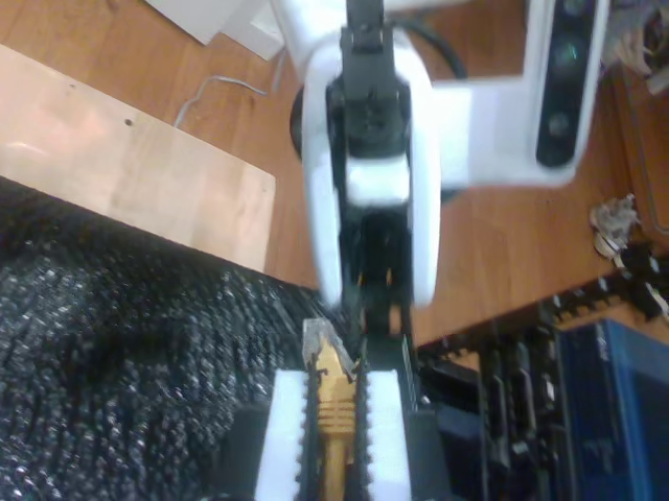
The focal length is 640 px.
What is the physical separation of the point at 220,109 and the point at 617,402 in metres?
1.433

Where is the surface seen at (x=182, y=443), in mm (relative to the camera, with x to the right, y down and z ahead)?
(-124, 152, 498)

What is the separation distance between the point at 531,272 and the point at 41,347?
189.7 cm

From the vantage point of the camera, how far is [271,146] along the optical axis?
176.7 centimetres

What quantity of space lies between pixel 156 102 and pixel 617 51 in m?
2.457

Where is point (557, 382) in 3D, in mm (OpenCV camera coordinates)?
(169, 106, 504)

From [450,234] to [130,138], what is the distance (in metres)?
1.407

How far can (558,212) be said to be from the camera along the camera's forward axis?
2.414 meters

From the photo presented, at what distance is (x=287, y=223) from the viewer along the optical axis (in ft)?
5.578

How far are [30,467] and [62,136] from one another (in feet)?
1.085

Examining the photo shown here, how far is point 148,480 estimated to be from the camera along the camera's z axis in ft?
1.554

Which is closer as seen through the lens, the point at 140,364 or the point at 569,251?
the point at 140,364

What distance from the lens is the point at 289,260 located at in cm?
165.9

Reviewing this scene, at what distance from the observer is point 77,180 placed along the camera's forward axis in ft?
2.008

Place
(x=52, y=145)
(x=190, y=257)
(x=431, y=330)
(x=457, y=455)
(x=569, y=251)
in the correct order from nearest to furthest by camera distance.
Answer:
(x=190, y=257) < (x=52, y=145) < (x=457, y=455) < (x=431, y=330) < (x=569, y=251)

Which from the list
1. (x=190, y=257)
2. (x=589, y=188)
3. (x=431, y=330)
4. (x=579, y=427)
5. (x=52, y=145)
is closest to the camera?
(x=579, y=427)

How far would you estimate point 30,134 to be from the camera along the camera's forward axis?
0.615 metres

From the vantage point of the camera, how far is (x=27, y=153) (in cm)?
60.6

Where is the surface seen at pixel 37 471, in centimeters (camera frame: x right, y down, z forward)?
(-20.4, 14.9, 42.9)

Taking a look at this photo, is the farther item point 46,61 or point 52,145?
point 46,61

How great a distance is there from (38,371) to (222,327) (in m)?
0.149

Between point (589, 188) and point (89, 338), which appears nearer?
point (89, 338)

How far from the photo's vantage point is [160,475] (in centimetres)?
48.0
